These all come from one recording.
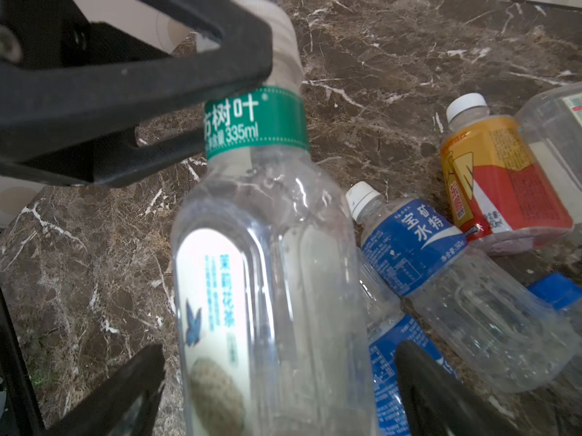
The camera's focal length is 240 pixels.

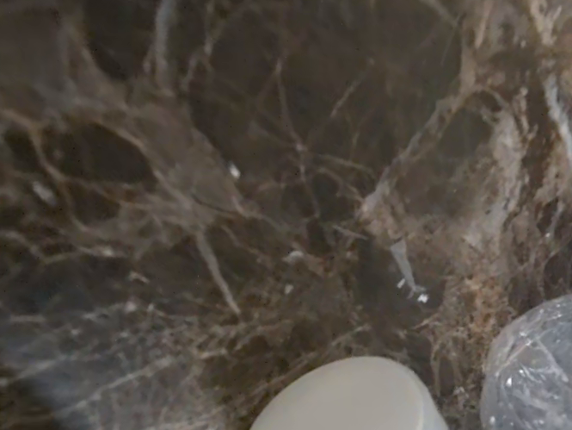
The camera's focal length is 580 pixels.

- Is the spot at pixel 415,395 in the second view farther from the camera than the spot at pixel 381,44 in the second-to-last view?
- No.
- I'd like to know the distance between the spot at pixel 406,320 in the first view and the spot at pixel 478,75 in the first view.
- 280 mm.
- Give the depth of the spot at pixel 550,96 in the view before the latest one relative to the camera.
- 198 mm.
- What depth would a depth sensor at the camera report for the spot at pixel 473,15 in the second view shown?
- 124 mm.
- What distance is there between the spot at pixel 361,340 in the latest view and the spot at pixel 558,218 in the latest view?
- 71 mm.
